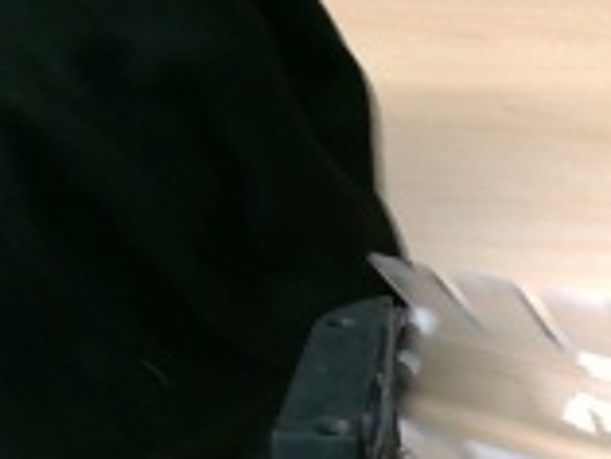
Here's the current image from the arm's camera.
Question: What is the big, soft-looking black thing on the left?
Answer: It looks like a piece of black fabric.

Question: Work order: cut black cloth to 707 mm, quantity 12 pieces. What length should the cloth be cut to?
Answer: The cloth should be cut to 707 mm.

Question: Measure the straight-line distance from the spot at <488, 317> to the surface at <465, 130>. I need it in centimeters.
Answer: roughly 13.9 cm

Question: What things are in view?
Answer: There is black fabric, a pale wood-look surface, a dark block with holes, and a clear ridged piece that may be a gripper finger.

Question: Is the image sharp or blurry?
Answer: Blurry

